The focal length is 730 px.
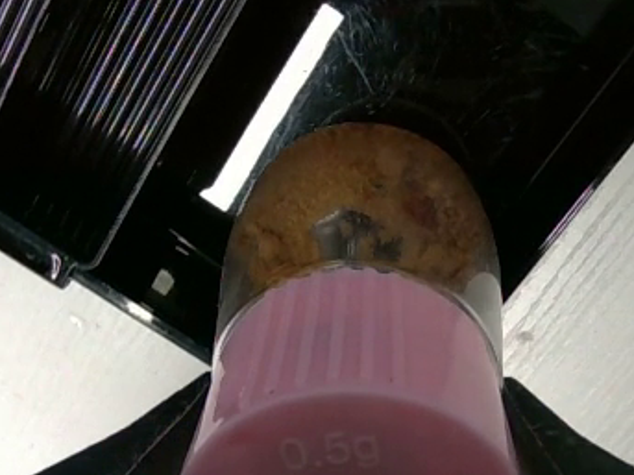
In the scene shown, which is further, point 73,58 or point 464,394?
point 73,58

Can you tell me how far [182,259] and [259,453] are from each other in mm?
124

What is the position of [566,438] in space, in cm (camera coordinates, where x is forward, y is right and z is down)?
(9.8, 3.6, 2.9)

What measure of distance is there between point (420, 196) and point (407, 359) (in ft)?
0.191

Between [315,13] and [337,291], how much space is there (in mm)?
122

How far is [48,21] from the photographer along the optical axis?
202 mm

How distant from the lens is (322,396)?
0.282 feet

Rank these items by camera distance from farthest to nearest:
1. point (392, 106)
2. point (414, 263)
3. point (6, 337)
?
point (6, 337) → point (392, 106) → point (414, 263)

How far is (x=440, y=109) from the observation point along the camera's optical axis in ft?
0.688

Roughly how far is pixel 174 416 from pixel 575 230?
0.144 metres

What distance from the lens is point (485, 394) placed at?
0.322ft

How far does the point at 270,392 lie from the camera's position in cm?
8.9

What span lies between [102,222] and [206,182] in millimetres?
44

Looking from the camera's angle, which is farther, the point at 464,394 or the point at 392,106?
the point at 392,106

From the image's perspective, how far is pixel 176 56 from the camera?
19.8 centimetres

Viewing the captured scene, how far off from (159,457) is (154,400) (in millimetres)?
157

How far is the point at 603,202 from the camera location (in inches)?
8.27

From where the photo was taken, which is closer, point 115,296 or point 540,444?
point 540,444

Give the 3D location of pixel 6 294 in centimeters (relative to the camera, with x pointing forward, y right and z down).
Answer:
(24.7, -10.1, 1.9)

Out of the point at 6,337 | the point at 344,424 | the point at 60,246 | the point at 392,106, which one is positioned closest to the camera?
the point at 344,424

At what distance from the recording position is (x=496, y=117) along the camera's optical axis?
208 millimetres

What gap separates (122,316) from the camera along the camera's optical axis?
0.796 feet

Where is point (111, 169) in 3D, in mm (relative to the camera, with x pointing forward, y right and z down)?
(194, -52, -17)
